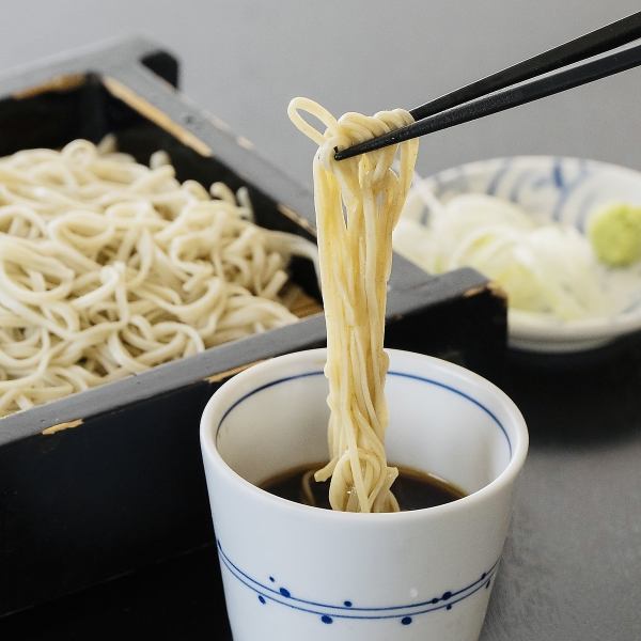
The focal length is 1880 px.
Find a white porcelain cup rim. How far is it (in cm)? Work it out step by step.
Position in the image: (379, 517)
Endpoints: (200, 431), (527, 450)
Span in the image = √((527 − 200)² + (450 − 431)²) = 328 px
Actual span ≈ 8.2 cm
Distance from the camera = focal length × actual span ÷ span in the image = 1880 × 8.2 ÷ 328 = 47.0 cm
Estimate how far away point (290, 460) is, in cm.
51.1
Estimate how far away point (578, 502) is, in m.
0.589
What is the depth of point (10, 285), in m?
0.600
